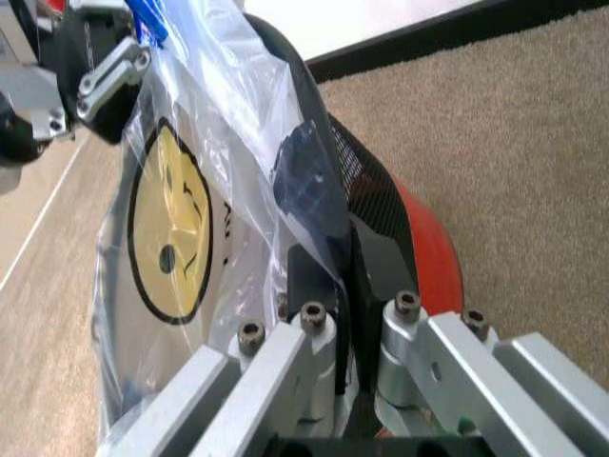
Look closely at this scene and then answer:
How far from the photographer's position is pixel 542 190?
364 mm

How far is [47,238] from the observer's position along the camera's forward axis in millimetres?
1404

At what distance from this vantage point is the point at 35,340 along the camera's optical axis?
1.125m

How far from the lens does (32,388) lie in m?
1.023

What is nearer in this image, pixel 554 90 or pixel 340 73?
pixel 554 90

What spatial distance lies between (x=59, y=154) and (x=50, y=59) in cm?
169.6

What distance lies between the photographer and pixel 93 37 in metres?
0.207

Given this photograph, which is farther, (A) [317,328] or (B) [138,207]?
(B) [138,207]

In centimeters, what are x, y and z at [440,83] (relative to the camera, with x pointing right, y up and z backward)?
(22.2, 17.5, -49.3)

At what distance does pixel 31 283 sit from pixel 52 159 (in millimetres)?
475

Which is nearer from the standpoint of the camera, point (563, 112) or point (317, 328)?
point (317, 328)

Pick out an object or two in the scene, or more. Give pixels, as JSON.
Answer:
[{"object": "trash bin", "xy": [381, 205]}]

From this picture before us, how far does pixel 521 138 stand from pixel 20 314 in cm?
176.1

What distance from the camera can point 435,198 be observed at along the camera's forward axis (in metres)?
0.437

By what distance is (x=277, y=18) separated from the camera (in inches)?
22.81

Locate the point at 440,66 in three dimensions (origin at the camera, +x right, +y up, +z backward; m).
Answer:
(0.226, 0.199, -0.501)

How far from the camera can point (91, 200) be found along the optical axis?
1.248 metres

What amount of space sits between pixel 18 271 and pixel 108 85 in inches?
70.71
